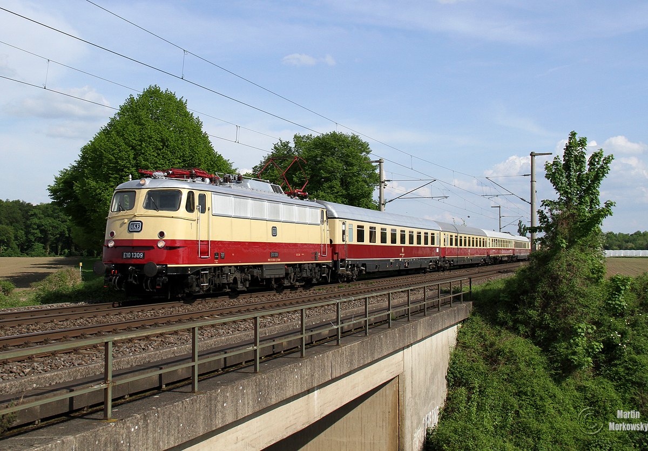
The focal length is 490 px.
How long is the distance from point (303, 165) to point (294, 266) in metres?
32.9

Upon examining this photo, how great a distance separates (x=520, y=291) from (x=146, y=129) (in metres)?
23.7

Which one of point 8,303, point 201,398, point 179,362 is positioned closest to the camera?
point 201,398

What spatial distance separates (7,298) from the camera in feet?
60.3

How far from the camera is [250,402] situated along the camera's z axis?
5.92 meters

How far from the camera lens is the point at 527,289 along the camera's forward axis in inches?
639

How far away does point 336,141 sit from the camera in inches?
1984

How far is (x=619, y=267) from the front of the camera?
38.4 meters

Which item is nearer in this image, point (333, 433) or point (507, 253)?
point (333, 433)

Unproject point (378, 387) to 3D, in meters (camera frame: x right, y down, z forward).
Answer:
(1.16, 3.45, 10.35)

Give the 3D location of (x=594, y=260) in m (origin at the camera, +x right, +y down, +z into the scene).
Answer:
(8.80, 1.13, 15.83)

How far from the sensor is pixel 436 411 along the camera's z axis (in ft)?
42.3

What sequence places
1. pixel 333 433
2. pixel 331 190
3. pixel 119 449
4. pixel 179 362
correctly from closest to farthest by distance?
pixel 119 449
pixel 179 362
pixel 333 433
pixel 331 190

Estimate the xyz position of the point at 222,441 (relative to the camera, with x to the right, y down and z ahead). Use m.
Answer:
(-1.17, 2.50, 5.65)

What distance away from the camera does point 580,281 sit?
15203 mm

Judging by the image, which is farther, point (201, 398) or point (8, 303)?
point (8, 303)

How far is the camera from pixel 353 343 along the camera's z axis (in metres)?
8.48

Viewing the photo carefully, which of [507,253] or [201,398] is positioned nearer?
[201,398]

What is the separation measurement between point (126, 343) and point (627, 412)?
1275 centimetres

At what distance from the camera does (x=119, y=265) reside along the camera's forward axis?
1388cm

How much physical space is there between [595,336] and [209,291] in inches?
475

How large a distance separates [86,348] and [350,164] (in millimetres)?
43074

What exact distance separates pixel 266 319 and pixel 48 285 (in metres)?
12.3
